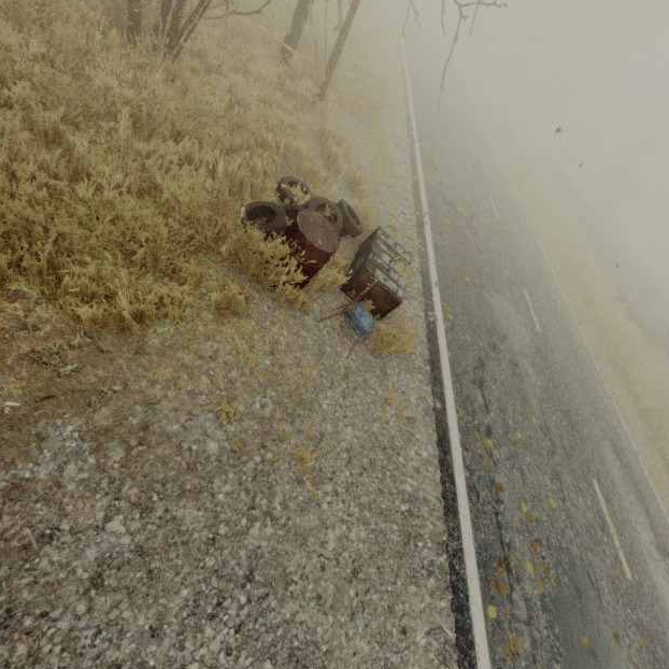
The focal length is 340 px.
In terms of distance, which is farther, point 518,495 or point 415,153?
point 415,153

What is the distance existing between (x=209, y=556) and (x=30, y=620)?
3.22 feet

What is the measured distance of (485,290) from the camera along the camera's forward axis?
7.71 m

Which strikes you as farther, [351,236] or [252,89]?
[252,89]

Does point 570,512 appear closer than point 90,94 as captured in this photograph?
No

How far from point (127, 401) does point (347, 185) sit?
18.2ft

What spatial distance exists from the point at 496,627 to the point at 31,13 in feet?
27.7

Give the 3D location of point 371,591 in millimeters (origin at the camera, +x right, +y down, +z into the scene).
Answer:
(338, 2319, 3095)

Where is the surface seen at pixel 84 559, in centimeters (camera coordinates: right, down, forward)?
(-158, 142, 218)

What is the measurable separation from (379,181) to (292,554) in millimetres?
7362

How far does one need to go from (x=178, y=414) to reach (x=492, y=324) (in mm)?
6200

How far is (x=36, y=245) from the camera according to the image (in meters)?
2.92

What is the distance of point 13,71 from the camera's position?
3.43m

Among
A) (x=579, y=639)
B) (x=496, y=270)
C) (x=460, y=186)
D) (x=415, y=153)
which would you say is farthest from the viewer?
(x=460, y=186)

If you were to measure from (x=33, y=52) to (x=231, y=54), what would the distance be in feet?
11.7

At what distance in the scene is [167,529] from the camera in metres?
2.46

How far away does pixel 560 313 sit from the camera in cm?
1050

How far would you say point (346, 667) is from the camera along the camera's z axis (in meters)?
2.68

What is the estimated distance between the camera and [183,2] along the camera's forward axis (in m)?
4.78

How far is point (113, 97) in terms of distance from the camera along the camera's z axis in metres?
4.06

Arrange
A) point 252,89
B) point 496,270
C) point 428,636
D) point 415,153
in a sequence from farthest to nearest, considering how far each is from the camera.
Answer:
point 415,153 > point 496,270 > point 252,89 > point 428,636

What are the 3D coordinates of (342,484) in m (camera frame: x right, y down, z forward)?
(0.08, 1.51, 3.46)

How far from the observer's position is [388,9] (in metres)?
22.3
